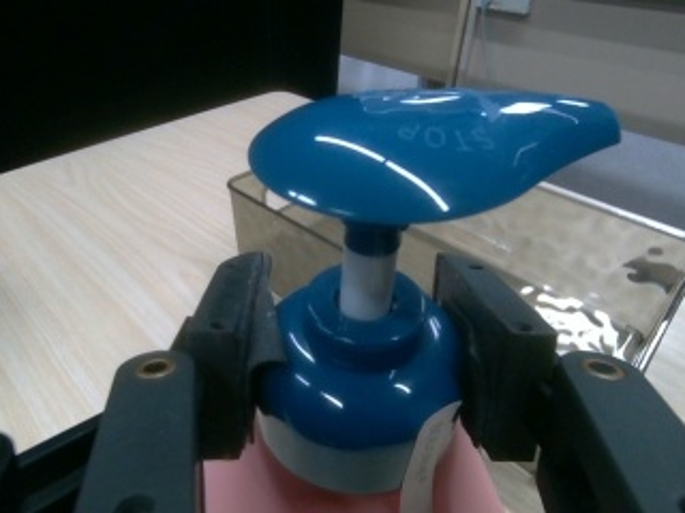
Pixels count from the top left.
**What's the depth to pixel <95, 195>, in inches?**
17.2 in

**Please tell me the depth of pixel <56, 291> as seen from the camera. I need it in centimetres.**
33.1 cm

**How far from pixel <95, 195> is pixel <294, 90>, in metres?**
1.184 m

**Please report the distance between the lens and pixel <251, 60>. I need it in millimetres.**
1361 mm

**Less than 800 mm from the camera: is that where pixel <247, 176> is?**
yep

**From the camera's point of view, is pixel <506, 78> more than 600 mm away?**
yep

